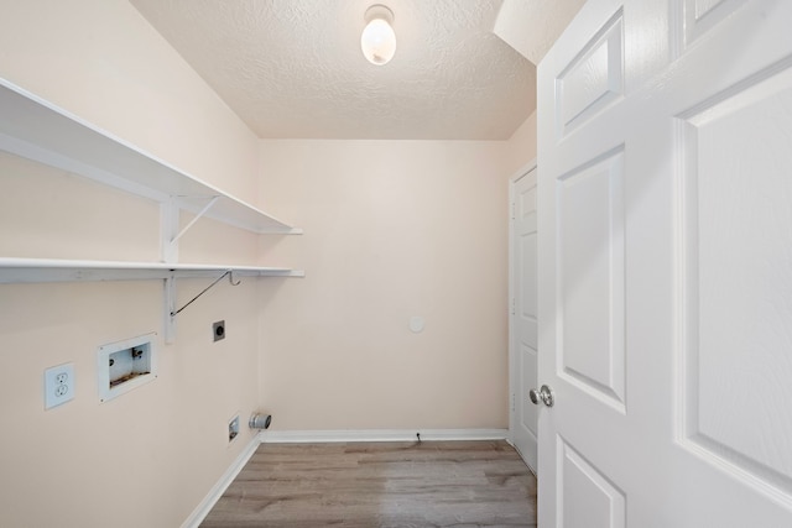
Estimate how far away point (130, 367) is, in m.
1.183
